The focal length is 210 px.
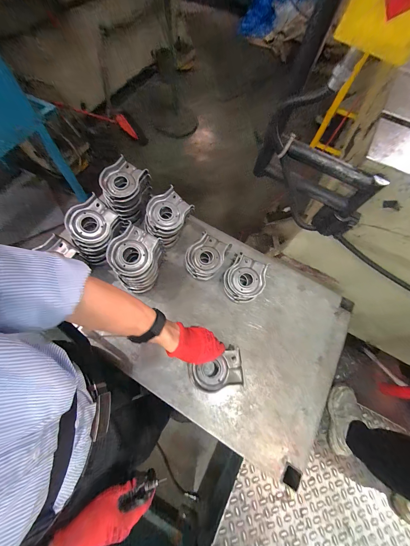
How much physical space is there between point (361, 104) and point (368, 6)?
1.543ft

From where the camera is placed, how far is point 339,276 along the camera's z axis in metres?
0.65

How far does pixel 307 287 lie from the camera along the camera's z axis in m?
0.65

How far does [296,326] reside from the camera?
0.61 meters

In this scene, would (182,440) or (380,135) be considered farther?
(182,440)

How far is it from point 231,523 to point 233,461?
27.8cm

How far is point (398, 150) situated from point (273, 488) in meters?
1.14

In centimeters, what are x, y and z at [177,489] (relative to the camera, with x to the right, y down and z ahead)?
(-13.7, 105.8, 102.0)

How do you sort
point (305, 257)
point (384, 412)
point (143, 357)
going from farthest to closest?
point (384, 412) → point (305, 257) → point (143, 357)

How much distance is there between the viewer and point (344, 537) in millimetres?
754

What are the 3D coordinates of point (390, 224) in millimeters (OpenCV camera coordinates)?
(365, -96, 412)

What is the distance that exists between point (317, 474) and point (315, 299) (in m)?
0.76

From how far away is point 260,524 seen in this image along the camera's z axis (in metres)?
0.77

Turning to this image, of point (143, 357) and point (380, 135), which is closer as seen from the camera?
point (380, 135)

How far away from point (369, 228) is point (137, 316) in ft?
1.64

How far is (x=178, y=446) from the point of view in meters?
1.08

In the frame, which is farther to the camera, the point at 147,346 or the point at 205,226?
the point at 205,226

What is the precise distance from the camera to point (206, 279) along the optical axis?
0.62m

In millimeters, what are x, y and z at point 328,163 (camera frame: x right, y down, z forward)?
(207, -183, 348)

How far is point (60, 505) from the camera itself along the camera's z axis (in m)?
0.30

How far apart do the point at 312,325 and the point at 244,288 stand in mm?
231

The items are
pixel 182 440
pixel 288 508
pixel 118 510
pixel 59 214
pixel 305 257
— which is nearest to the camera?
pixel 118 510

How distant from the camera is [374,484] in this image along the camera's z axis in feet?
2.72
